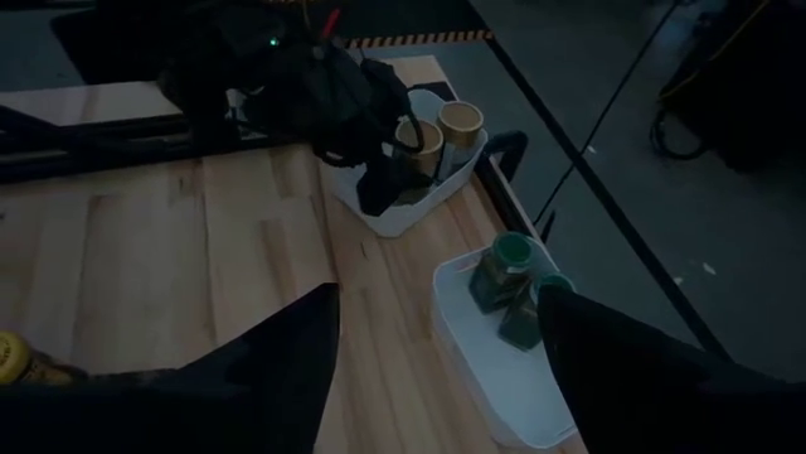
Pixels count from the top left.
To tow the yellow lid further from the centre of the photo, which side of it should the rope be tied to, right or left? left
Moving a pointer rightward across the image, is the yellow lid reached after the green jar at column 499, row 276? no
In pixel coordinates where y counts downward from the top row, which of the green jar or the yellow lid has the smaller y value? the green jar
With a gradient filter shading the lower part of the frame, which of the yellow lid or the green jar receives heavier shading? the yellow lid
